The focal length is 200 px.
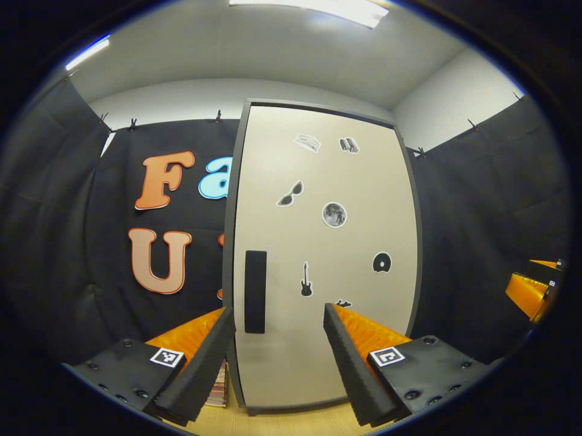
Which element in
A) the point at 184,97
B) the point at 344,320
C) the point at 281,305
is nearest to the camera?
the point at 344,320

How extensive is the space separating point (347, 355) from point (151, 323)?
3.028ft

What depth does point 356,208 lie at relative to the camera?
0.330 m

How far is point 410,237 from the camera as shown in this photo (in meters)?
0.347

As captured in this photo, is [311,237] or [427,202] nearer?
[311,237]

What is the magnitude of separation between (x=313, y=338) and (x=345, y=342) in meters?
0.241

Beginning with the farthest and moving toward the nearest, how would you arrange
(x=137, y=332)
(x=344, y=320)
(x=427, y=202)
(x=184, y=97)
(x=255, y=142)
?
1. (x=184, y=97)
2. (x=427, y=202)
3. (x=137, y=332)
4. (x=255, y=142)
5. (x=344, y=320)

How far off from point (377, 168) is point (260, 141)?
23.8cm

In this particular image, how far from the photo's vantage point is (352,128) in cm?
36.9

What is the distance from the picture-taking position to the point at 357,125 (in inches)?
14.74

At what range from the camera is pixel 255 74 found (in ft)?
4.697

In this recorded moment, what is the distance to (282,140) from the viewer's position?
334 mm

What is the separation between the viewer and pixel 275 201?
1.015ft

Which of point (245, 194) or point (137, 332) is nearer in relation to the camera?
point (245, 194)

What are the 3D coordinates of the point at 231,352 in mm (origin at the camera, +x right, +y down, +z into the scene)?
(-97, 263, 244)

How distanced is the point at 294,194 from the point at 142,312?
0.874 metres

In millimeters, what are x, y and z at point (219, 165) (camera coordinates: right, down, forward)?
(-312, -263, 780)

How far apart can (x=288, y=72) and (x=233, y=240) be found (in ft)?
6.925

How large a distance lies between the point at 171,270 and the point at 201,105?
1500 mm

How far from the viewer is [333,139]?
35.1cm

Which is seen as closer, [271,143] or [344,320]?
[344,320]

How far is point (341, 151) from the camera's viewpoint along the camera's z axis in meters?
0.348

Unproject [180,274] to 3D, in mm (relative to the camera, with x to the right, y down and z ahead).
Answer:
(-429, 250, 640)
